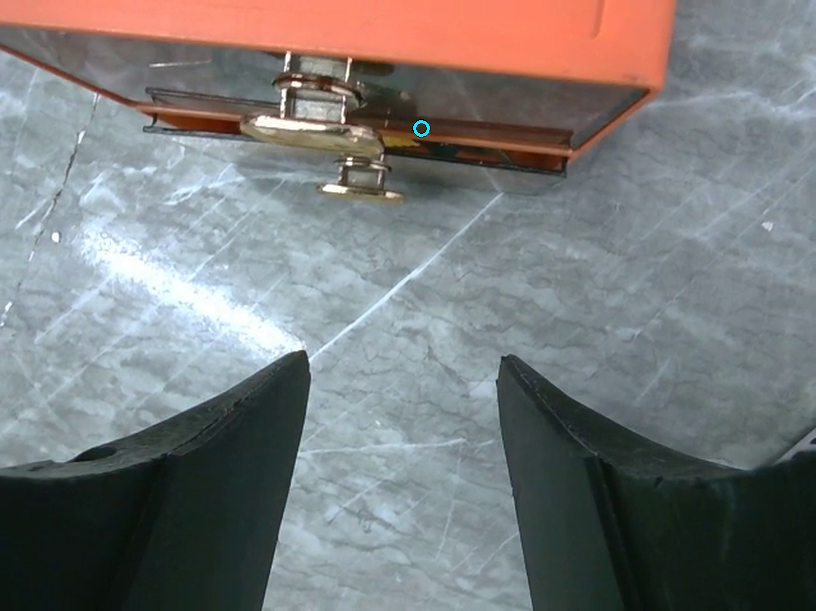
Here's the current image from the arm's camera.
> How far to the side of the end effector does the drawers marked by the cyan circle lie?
0.6 cm right.
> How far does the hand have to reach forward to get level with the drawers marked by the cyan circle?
7.3 cm forward.
